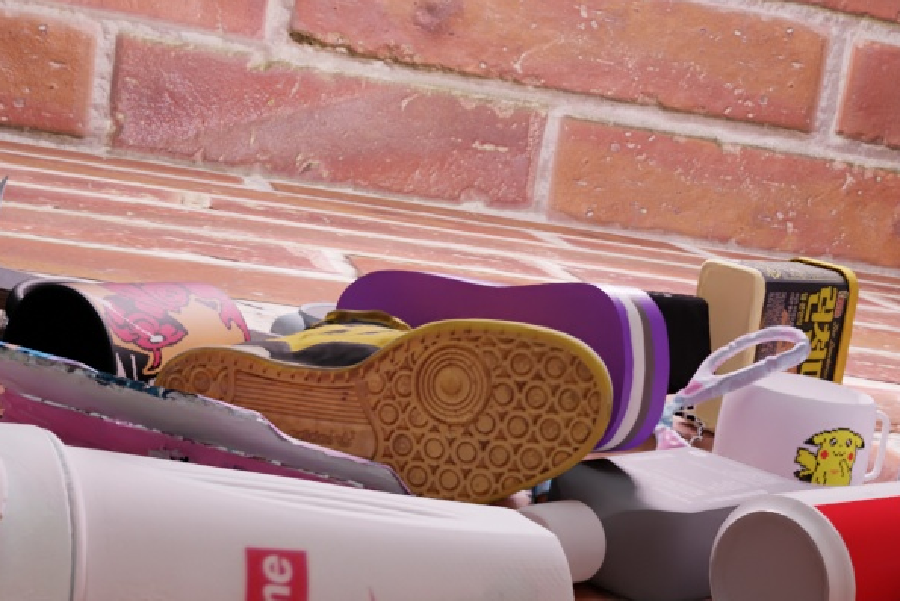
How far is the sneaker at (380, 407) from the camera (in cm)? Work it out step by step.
Edges: (155, 381), (612, 381)
Physical size parallel to the image plane ≈ 22.4 cm
Size in pixels = 612 - 155 = 457 px
Focal length ≈ 1390 px
Distance from the camera = focal length × physical size / size in pixels = 1390 × 22.4 / 457 = 68.1 cm
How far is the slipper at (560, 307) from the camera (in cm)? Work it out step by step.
Edges: (356, 277), (651, 439)
Physical size parallel to the image plane ≈ 18.3 cm
Size in pixels = √((651 - 356)² + (439 - 277)²) = 337 px
Distance from the camera = focal length × physical size / size in pixels = 1390 × 18.3 / 337 = 75.5 cm
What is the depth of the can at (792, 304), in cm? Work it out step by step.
Edges: (713, 258), (713, 434)
Physical size parallel to the image plane ≈ 13.0 cm
Size in pixels = 434 - 258 = 176 px
Distance from the camera = focal length × physical size / size in pixels = 1390 × 13.0 / 176 = 102.7 cm
